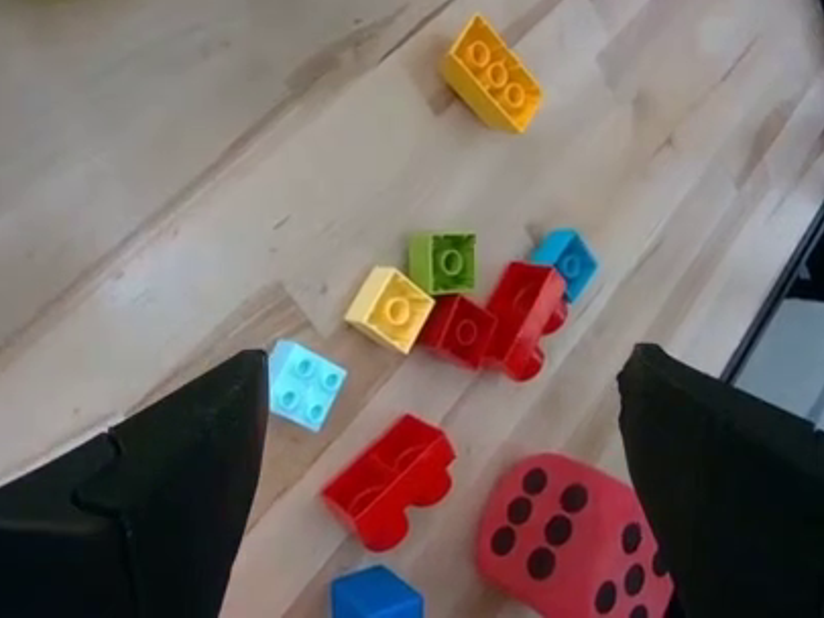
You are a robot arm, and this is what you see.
Question: If the light-blue block @ 306,381 and the light blue block @ 564,253 traded places, would the light blue block @ 564,253 end up to the left or right of the light-blue block @ 306,381?
Answer: left

Question: To grab the light blue block @ 564,253, should the gripper move toward the right or left side of the image?
Answer: right

Question: Is the light-blue block @ 306,381's center x pixel coordinate less than the yellow block @ 483,70's?
Answer: yes

